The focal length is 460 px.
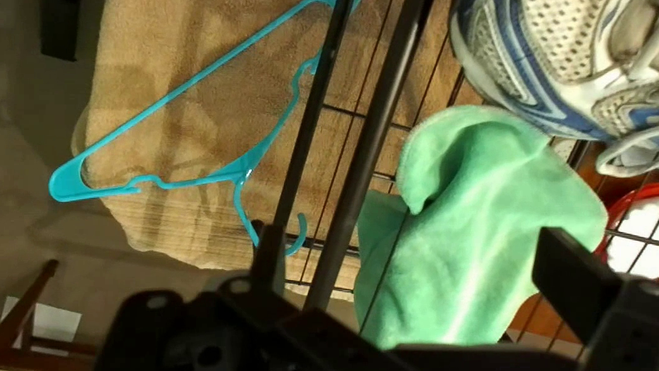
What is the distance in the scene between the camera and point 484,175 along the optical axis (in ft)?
0.86

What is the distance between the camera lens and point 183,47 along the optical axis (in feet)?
1.69

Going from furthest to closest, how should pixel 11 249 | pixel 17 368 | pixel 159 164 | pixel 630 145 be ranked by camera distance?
pixel 11 249, pixel 17 368, pixel 159 164, pixel 630 145

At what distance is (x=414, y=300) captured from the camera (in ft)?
0.99

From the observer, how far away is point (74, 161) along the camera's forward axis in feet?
1.75

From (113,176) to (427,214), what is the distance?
0.42 m

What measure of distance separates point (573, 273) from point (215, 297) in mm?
102

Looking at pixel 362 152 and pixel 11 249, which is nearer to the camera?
pixel 362 152

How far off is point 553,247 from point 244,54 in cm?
45.1

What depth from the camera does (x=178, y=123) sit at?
0.55 m

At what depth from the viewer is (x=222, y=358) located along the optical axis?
11.4 cm

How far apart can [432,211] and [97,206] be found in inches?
53.63

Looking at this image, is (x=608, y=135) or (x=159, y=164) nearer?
(x=608, y=135)

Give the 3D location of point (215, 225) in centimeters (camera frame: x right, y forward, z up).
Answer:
(-15.1, 60.8, -5.2)

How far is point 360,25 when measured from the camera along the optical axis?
54.1 centimetres

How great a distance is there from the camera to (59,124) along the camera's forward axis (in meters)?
1.28

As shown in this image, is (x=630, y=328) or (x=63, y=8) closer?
(x=630, y=328)

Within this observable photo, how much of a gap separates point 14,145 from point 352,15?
1176mm

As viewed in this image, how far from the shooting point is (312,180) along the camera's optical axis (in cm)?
60.3

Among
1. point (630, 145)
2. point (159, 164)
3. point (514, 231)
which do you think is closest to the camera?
point (630, 145)

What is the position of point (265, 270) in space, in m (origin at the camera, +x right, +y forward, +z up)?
(-0.017, 0.126, -0.023)

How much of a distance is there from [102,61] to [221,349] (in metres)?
0.49

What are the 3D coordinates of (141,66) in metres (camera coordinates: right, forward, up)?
(-0.210, 0.516, 0.133)
